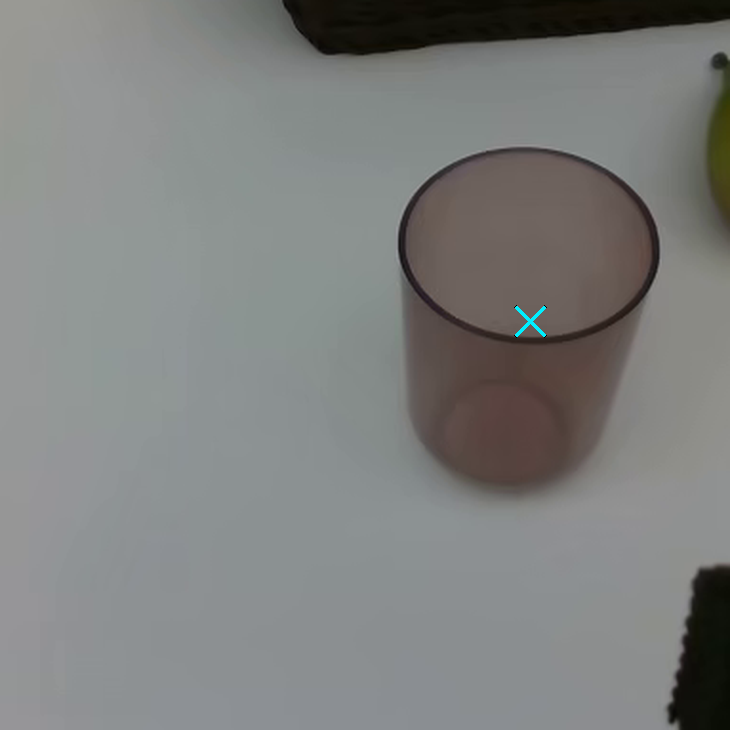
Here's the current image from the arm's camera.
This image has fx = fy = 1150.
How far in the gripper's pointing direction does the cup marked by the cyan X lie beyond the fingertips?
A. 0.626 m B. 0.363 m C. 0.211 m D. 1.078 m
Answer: C
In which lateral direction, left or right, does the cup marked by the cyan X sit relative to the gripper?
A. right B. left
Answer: A
